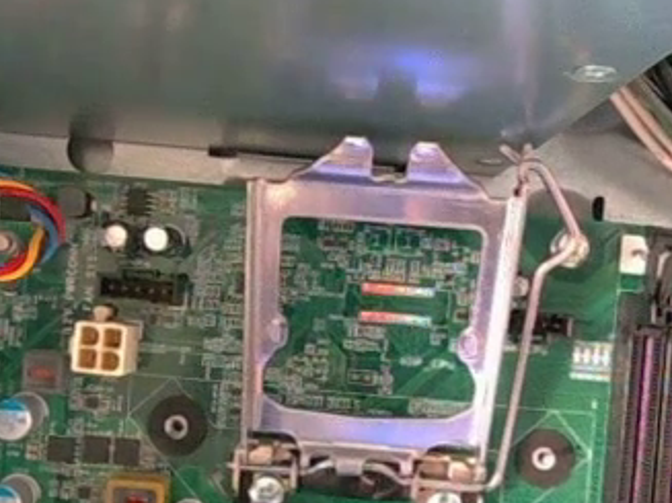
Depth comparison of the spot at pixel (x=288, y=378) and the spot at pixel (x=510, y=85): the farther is the spot at pixel (x=288, y=378).
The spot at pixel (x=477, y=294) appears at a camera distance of 14.9 cm.
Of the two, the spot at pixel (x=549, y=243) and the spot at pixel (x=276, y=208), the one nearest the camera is the spot at pixel (x=276, y=208).
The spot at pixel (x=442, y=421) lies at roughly 15.9 cm from the camera.
